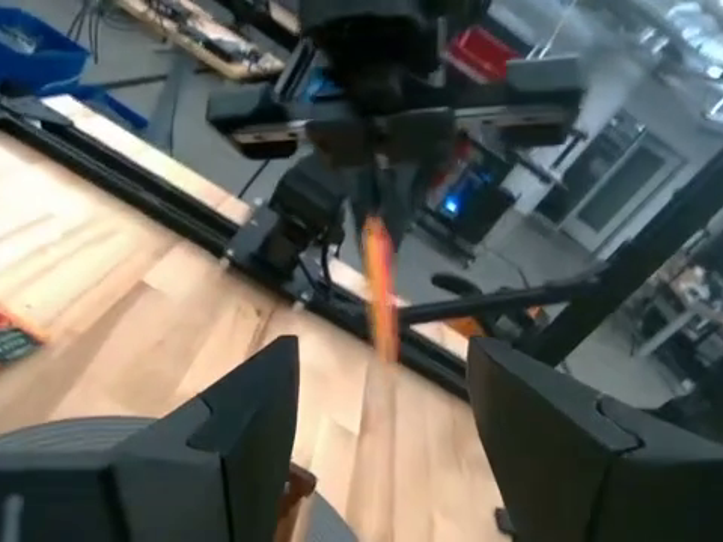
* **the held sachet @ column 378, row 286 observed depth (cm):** 22.4
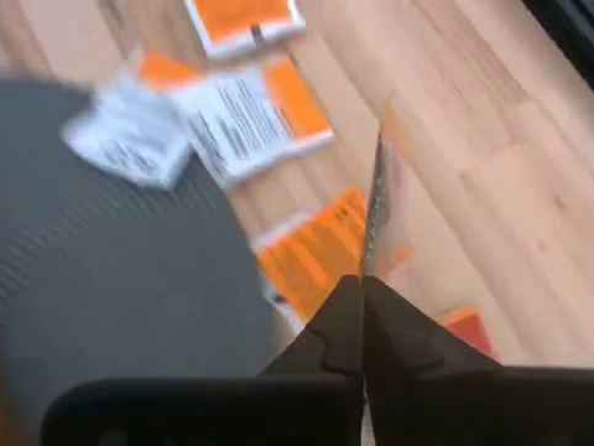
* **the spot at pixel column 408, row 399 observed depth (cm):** 6.2
